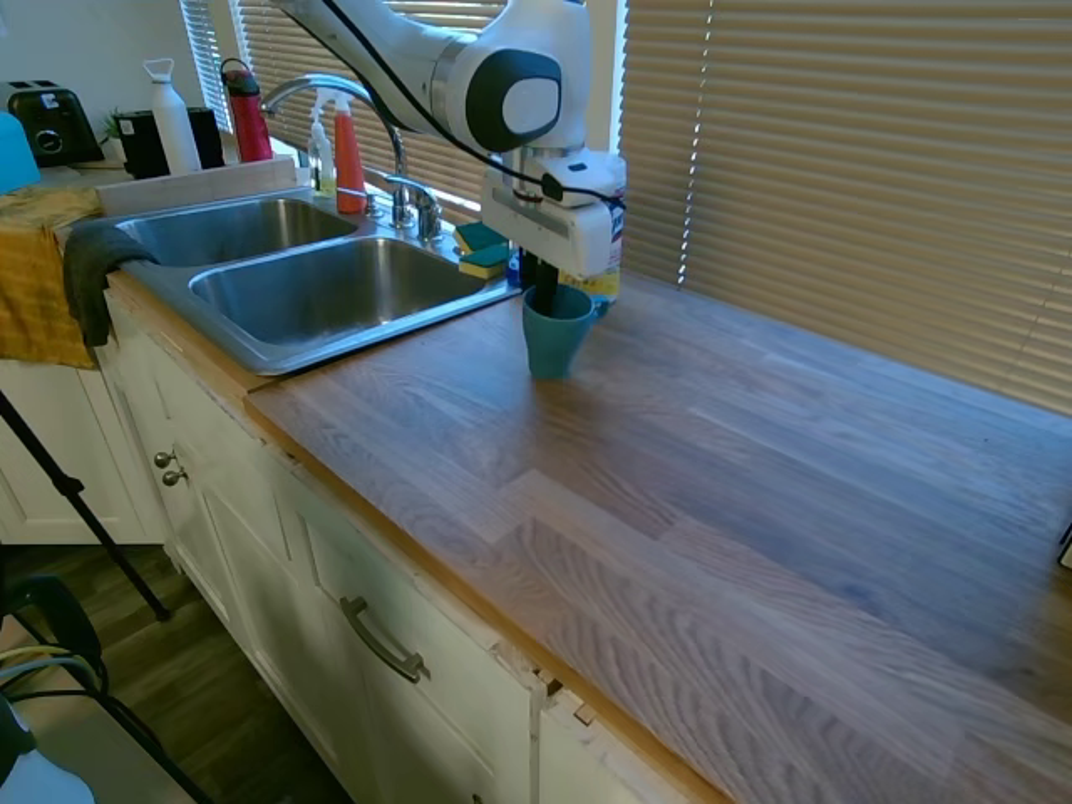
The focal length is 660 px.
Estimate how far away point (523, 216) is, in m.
0.729
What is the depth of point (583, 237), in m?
0.651
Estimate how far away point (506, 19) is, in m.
0.568
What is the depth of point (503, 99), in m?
0.551
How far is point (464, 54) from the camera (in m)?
0.549
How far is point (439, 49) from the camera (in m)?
0.567
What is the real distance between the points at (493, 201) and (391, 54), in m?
0.210
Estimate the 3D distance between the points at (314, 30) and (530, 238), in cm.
29.0
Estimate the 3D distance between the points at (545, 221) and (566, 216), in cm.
5.6
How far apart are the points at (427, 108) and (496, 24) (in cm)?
9.1
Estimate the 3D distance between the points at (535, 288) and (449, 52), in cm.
28.0
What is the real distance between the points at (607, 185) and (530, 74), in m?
0.137
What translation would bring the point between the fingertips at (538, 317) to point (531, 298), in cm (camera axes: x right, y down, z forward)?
-0.8, -1.9, -2.2
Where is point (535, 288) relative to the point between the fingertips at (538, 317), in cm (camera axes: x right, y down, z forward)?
-0.4, -2.9, -3.6
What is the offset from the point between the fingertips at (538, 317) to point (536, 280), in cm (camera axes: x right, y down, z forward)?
-0.2, -3.7, -4.5
